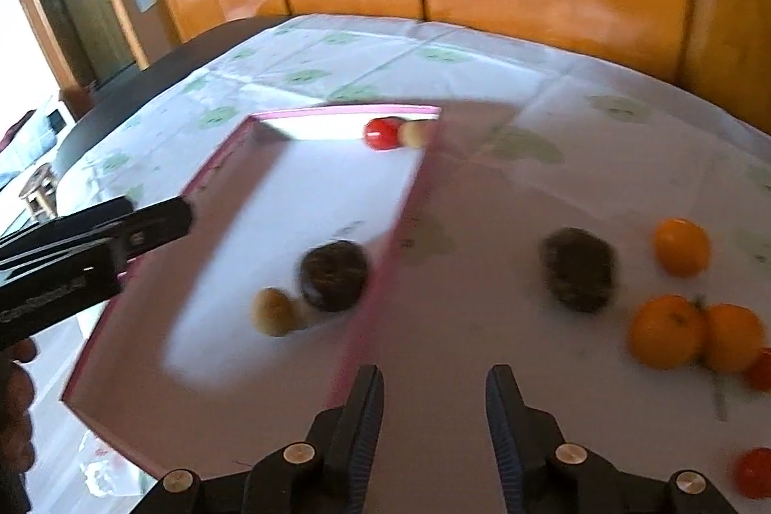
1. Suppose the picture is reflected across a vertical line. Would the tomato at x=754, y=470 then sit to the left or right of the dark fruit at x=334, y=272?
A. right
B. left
B.
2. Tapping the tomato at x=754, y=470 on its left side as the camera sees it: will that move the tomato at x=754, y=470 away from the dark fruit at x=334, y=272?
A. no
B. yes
B.
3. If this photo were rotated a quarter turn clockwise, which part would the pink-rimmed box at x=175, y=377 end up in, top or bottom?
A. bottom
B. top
B.
